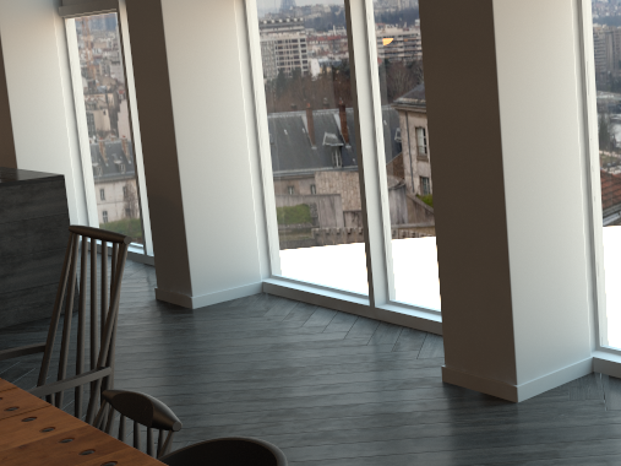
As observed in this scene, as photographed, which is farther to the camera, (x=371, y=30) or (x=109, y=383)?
(x=371, y=30)

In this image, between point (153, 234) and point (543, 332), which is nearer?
point (543, 332)

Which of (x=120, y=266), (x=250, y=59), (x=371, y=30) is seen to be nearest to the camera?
(x=120, y=266)

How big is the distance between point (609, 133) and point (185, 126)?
2.92 m

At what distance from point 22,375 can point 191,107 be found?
1770 millimetres

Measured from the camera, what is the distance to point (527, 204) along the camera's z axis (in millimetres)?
4085

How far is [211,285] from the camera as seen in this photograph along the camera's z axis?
6.56m

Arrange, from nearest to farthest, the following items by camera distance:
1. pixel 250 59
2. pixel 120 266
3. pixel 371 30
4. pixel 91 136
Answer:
pixel 120 266
pixel 371 30
pixel 250 59
pixel 91 136

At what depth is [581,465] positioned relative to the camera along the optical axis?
3.45 m

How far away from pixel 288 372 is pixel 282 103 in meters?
1.97

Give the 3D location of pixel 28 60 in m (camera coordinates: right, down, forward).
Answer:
(-2.08, -1.34, 8.73)

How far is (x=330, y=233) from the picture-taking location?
616 cm

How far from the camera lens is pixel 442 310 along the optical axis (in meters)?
4.48

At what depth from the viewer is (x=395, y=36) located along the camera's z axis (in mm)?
5333

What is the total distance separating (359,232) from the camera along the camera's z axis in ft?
19.4

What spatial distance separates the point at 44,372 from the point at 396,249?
2802 mm

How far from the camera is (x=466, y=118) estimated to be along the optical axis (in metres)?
4.14

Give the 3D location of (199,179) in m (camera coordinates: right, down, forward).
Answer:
(-0.62, -0.32, 6.44)

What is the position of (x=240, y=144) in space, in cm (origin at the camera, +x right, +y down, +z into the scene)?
(-40, -54, 656)

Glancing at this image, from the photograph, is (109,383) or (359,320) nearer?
(109,383)

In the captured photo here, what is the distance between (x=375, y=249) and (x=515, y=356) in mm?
1686

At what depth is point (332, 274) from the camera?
6.21 m

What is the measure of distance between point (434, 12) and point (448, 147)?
56cm
